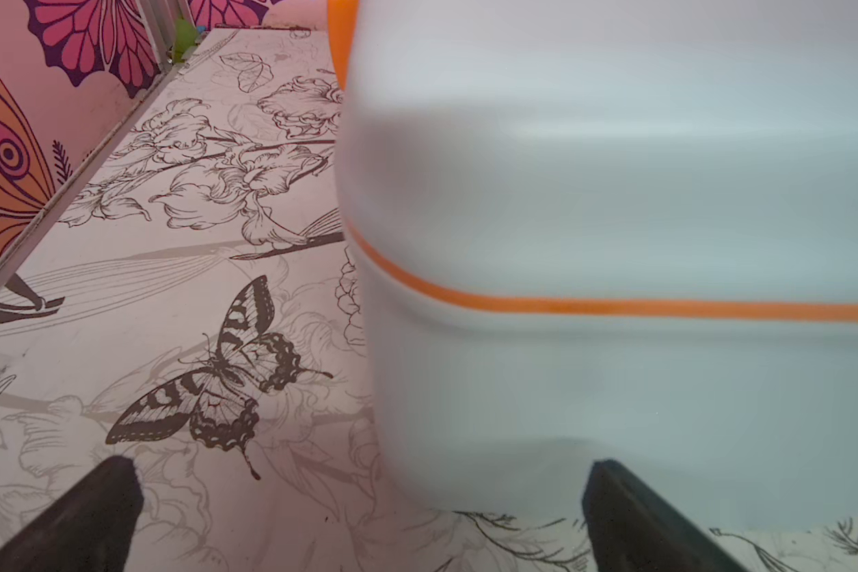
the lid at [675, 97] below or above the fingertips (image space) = above
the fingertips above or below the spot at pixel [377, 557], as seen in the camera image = above
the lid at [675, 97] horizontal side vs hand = right
